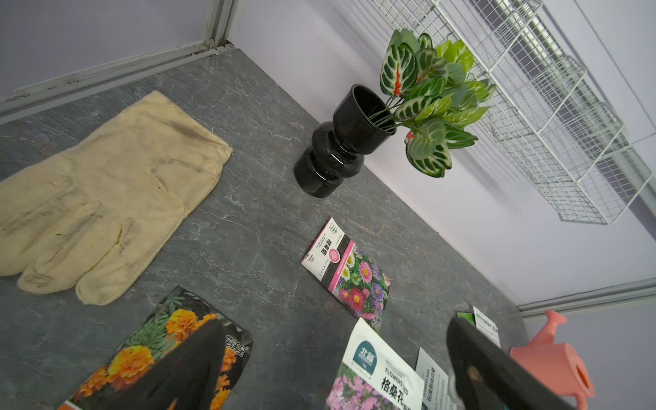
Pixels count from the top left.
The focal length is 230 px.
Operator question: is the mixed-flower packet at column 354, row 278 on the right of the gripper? Yes
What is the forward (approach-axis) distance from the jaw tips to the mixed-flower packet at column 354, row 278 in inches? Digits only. 9.6
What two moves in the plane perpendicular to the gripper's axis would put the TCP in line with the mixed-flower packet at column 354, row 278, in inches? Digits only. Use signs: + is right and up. 1.6, -8.2
